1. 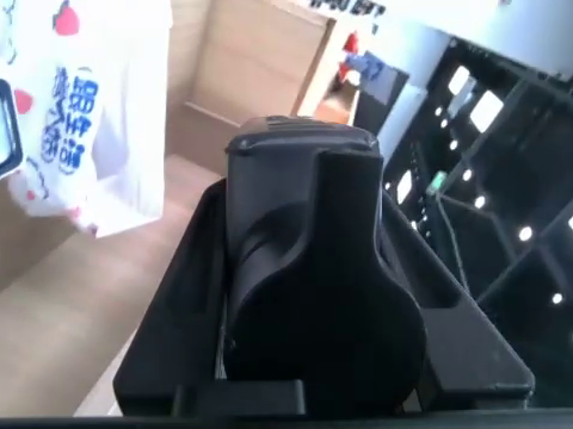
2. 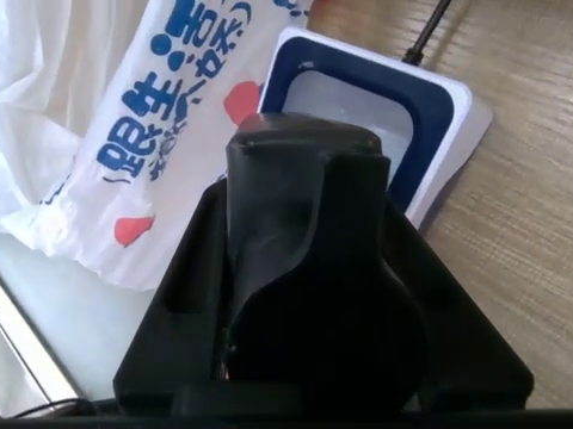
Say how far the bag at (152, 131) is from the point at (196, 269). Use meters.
Approx. 0.127 meters
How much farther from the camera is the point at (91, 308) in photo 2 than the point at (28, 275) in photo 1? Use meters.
0.940 meters
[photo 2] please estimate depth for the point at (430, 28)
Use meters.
Approx. 0.189 meters
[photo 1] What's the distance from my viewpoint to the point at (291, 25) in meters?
Approx. 0.800 meters
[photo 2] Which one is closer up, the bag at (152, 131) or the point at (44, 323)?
The bag at (152, 131)
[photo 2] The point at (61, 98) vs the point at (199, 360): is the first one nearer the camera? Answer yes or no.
No
